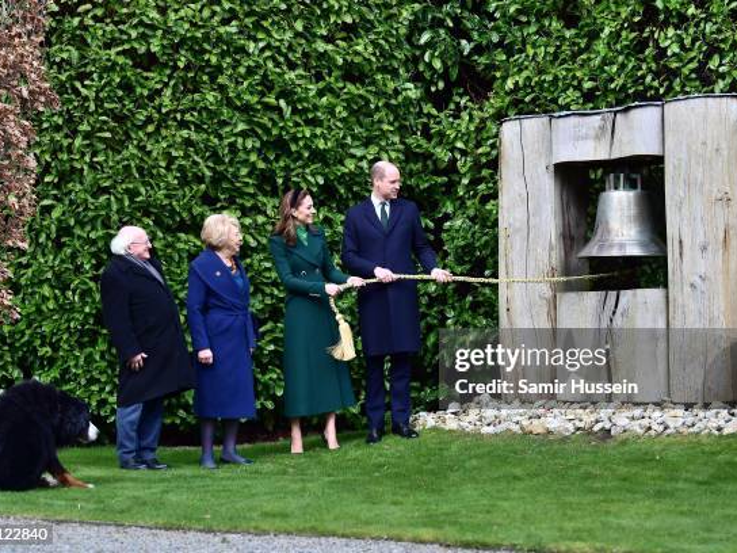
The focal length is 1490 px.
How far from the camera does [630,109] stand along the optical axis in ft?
33.3

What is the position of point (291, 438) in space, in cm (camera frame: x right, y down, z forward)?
(-55, 116, 1068)

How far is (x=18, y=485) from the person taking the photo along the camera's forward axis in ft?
28.0

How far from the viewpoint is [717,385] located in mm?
9811

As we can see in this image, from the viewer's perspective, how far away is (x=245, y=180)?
36.5ft

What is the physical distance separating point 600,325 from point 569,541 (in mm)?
3991

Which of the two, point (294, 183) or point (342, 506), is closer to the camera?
point (342, 506)

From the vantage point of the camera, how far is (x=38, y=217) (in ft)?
36.2

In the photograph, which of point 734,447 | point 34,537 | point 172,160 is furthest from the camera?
point 172,160

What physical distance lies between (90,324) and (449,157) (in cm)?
302

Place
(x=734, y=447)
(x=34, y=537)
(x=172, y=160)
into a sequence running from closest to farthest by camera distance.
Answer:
(x=34, y=537) → (x=734, y=447) → (x=172, y=160)

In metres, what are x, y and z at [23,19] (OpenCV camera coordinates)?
(-2.31, -1.72, 9.96)

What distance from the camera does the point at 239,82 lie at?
11.2m

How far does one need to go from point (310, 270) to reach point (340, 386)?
85 cm

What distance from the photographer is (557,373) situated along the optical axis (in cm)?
1052

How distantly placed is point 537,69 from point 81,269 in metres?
3.76

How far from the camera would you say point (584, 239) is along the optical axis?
35.5ft

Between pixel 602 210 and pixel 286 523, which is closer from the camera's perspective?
pixel 286 523

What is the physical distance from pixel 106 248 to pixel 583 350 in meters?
3.57

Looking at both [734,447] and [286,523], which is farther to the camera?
[734,447]

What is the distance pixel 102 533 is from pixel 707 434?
13.5ft

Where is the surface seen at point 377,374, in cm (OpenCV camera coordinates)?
(6, 69, 1051)

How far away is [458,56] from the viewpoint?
11.8 m
